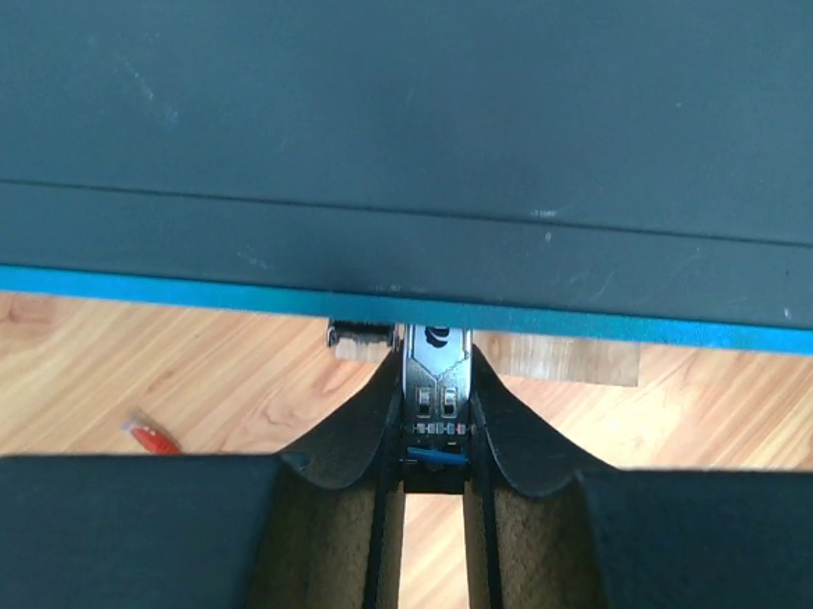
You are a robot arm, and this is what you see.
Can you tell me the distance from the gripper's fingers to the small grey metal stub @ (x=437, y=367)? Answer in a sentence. The gap from the gripper tips to the small grey metal stub @ (x=437, y=367) is around 3.8cm.
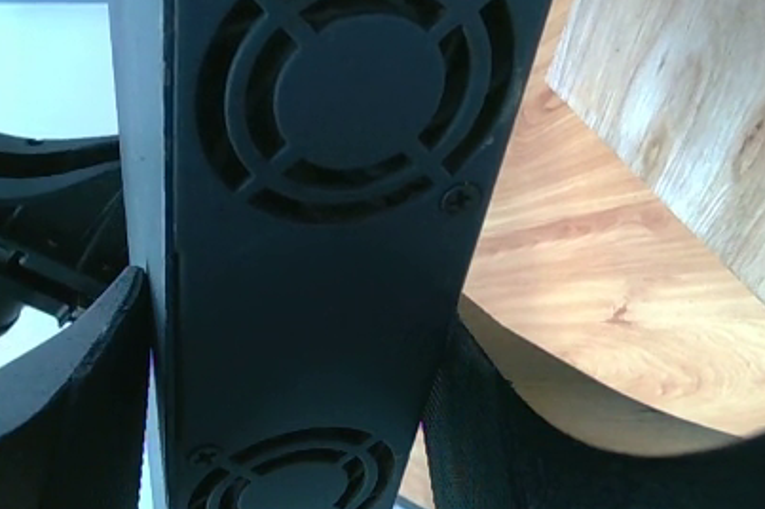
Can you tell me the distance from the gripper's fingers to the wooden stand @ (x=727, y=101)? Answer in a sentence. The gap from the gripper tips to the wooden stand @ (x=727, y=101) is around 31.7cm.
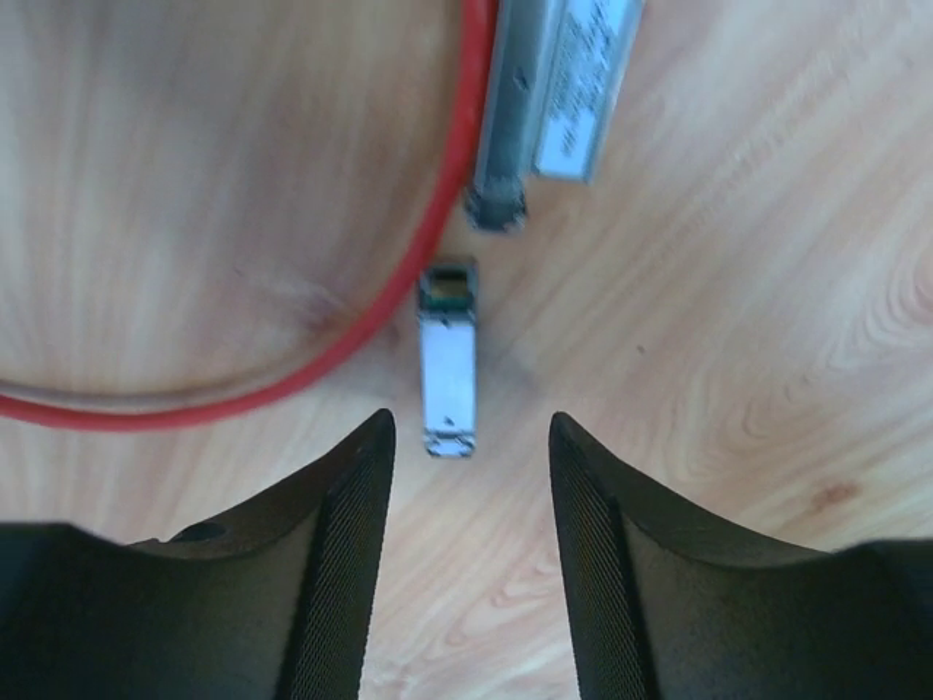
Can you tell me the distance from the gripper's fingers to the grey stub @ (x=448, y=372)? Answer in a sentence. The gap from the gripper tips to the grey stub @ (x=448, y=372) is around 1.9cm.
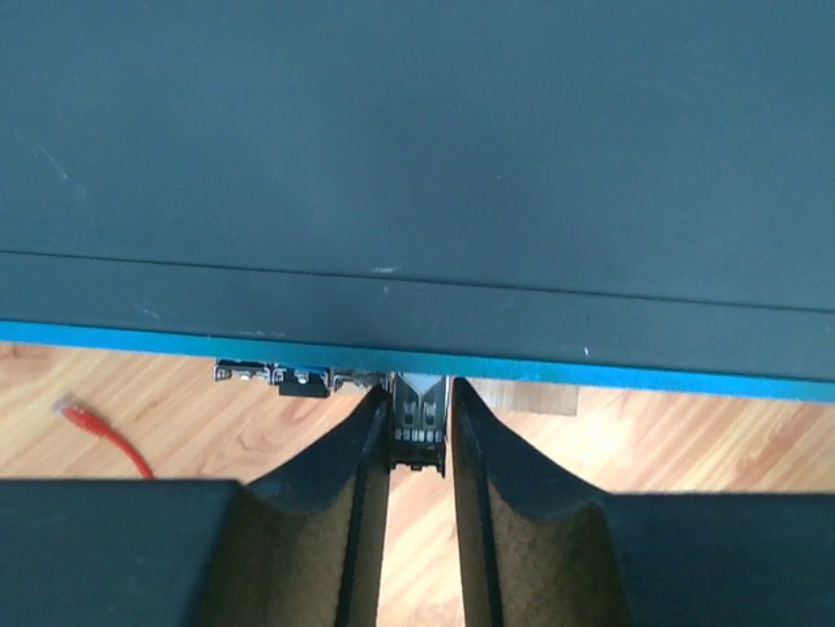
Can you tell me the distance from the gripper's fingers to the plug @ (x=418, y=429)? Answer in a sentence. The gap from the gripper tips to the plug @ (x=418, y=429) is around 2.6cm.
